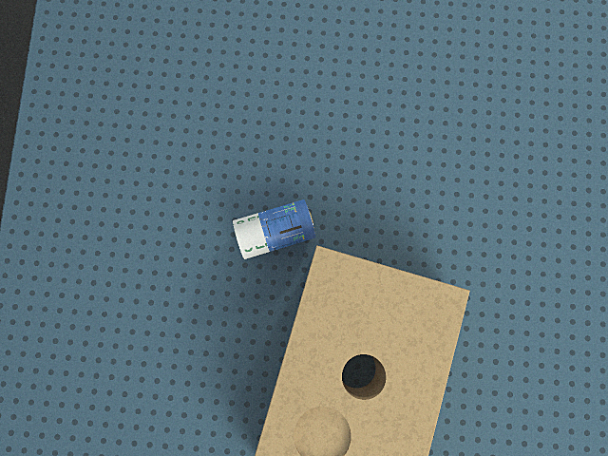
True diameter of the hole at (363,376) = 0.032 metres
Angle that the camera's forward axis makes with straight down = 8 degrees
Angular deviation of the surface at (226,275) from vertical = 90 degrees
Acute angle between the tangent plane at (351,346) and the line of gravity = 90 degrees
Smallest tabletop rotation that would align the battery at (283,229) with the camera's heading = 73 degrees
